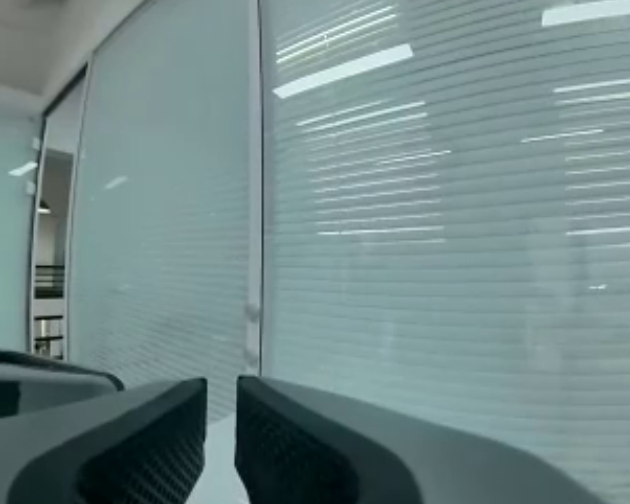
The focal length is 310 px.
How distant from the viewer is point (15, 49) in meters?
1.578

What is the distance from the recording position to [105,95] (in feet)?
4.022

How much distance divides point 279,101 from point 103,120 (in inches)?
42.43

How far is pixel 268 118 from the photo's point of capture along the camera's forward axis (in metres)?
0.758

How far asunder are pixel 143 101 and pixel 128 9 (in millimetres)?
663

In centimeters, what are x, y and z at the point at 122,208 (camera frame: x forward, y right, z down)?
(111.1, -77.2, -17.4)

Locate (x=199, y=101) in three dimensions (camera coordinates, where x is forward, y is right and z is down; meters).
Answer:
(0.907, -0.357, -0.493)

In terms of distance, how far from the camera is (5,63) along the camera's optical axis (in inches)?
59.99

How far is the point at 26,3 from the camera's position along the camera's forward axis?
61.20 inches

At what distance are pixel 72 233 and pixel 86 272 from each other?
0.298 m

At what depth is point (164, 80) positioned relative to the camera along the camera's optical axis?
1.004m

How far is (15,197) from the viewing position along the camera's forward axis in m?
1.750

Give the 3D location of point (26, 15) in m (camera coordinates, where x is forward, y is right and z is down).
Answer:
(1.589, -2.435, -2.134)

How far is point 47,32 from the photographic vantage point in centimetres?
178.9

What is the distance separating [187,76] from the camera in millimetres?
944
